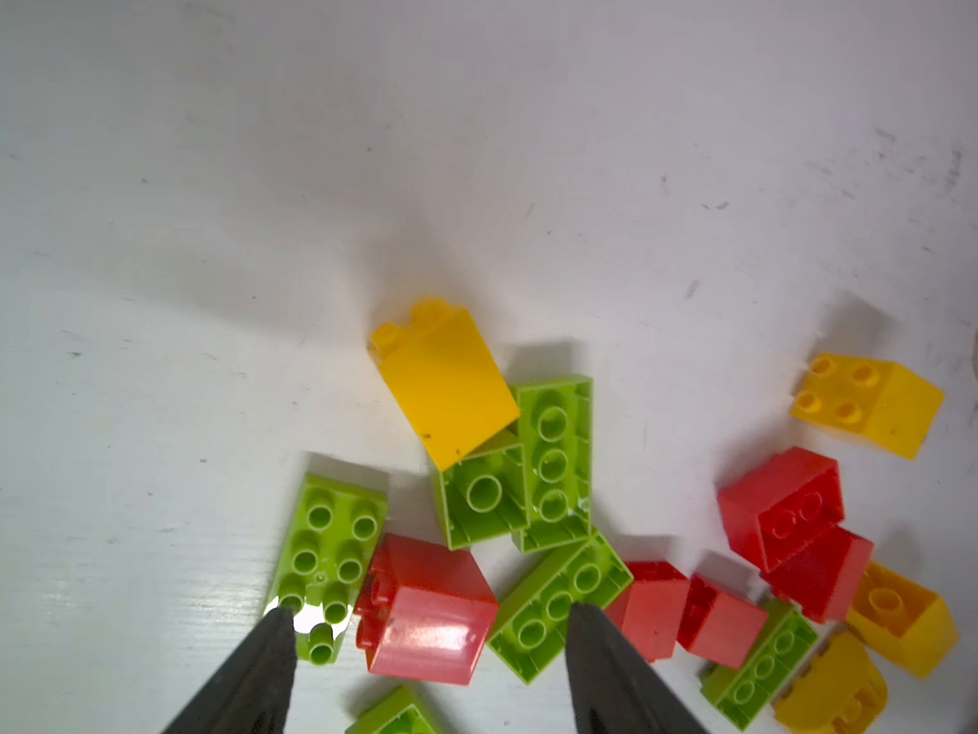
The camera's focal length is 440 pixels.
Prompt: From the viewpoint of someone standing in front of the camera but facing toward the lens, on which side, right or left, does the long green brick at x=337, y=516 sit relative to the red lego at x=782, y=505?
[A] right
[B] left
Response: [A] right

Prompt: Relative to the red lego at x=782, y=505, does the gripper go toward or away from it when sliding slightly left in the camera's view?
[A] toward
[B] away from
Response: [B] away from

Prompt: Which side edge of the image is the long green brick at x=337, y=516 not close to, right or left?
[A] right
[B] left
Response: [A] right

